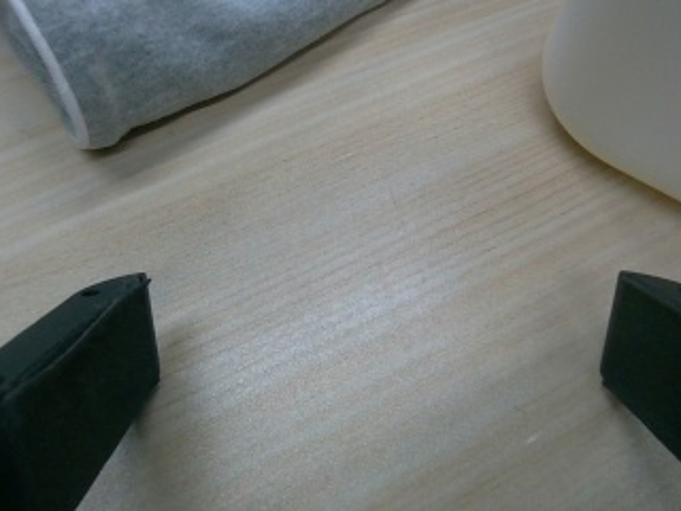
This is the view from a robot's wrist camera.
distance camera the spot at pixel (156, 231)
(in inches) 4.4
Assess if the spot at pixel (499, 147) is at a larger distance from the camera than the spot at pixel (643, 431). Answer yes or no. yes
Camera distance of the spot at pixel (594, 233) (inches)? 4.5
The spot at pixel (350, 175) — depth (inches)? 4.7
Estimate the camera's range to the spot at pixel (164, 216). (in inches) 4.5
Depth of the spot at pixel (139, 422) from the viewer (inches)? 3.6
